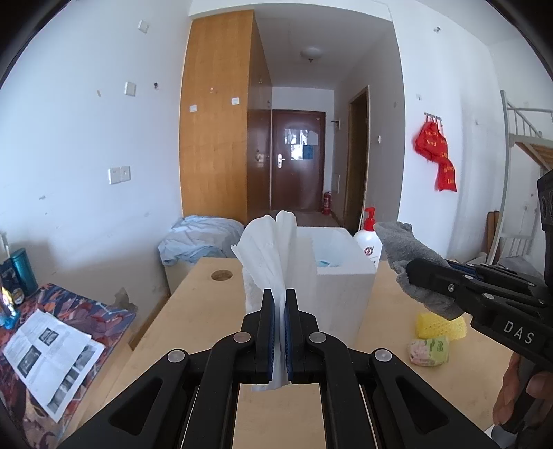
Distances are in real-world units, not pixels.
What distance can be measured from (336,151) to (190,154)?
2.793m

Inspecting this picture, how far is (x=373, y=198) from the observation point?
82.31 inches

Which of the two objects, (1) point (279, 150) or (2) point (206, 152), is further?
(1) point (279, 150)

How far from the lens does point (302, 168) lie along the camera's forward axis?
397.4 cm

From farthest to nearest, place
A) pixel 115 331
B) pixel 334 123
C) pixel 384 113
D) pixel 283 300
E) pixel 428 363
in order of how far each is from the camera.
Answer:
pixel 334 123 → pixel 384 113 → pixel 115 331 → pixel 428 363 → pixel 283 300

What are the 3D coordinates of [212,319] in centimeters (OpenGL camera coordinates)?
(-13.1, -15.7, -38.8)

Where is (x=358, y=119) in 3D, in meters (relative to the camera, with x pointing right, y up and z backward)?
(1.140, 1.705, -2.492)

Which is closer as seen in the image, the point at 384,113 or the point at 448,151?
the point at 448,151

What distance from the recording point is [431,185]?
146.4 centimetres

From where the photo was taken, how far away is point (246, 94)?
1377mm

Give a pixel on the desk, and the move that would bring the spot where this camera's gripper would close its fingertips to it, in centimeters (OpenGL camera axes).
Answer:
(194, 296), offset (-19.4, -9.5, -32.4)

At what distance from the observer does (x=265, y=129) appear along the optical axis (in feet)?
9.269

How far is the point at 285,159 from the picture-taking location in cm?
391.8

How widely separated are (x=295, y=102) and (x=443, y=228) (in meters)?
3.426

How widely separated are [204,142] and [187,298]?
147.9 cm

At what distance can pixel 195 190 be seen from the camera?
1.679m

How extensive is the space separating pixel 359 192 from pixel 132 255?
9.467 feet

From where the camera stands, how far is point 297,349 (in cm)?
7.6
